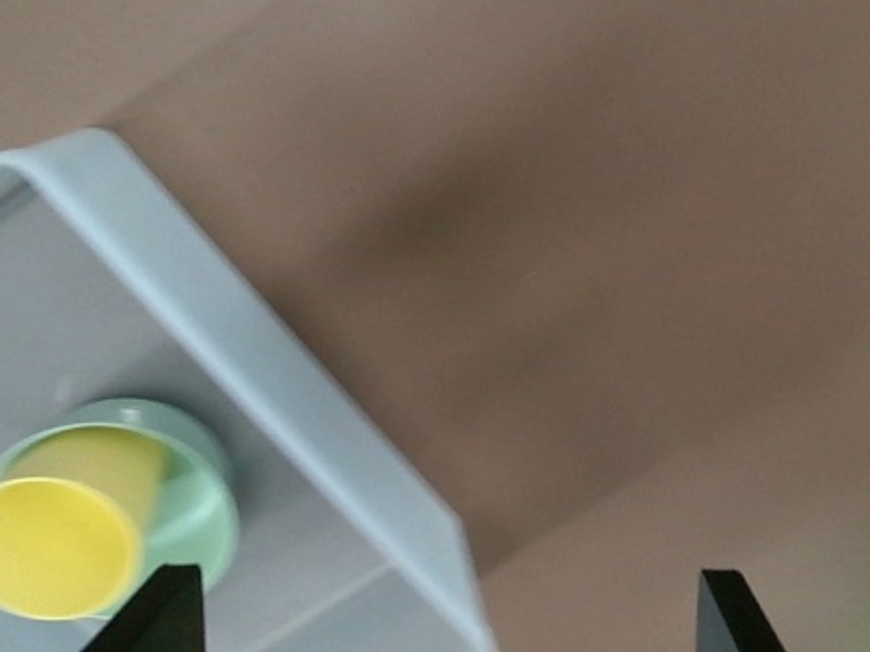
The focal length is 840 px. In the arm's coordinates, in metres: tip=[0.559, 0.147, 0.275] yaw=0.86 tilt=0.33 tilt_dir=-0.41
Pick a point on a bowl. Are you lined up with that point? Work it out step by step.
Bowl: pixel (204, 484)
Going straight down, the gripper lands at: (426, 170)
Offset right in the image ~ -0.125 m
Offset up in the image ~ -0.149 m
Image right, in the arm's axes = (cos(yaw), sin(yaw)) = (cos(0.86), sin(0.86)) = (0.652, 0.758)
Image up, in the arm's axes = (-sin(yaw), cos(yaw)) = (-0.758, 0.652)
Move = offset right * image right + offset up * image up = -0.125 * (0.652, 0.758) + (-0.149) * (-0.758, 0.652) = (0.031, -0.192) m
Goal = tip + move = (0.559, 0.147) + (0.031, -0.192) = (0.590, -0.045) m
Length of the move = sqrt(0.031**2 + (-0.192)**2) = 0.194 m
Lined up (within 0.02 m)? 0.194 >= 0.02, so no
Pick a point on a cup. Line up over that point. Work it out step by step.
Cup: pixel (50, 538)
Going straight down, the gripper lands at: (426, 170)
Offset right in the image ~ -0.172 m
Offset up in the image ~ -0.123 m
Image right, in the arm's axes = (cos(yaw), sin(yaw)) = (cos(0.86), sin(0.86)) = (0.652, 0.758)
Image up, in the arm's axes = (-sin(yaw), cos(yaw)) = (-0.758, 0.652)
Move = offset right * image right + offset up * image up = -0.172 * (0.652, 0.758) + (-0.123) * (-0.758, 0.652) = (-0.019, -0.211) m
Goal = tip + move = (0.559, 0.147) + (-0.019, -0.211) = (0.540, -0.064) m
Length of the move = sqrt((-0.019)**2 + (-0.211)**2) = 0.212 m
Already lined up (within 0.02 m)? 0.212 >= 0.02, so no
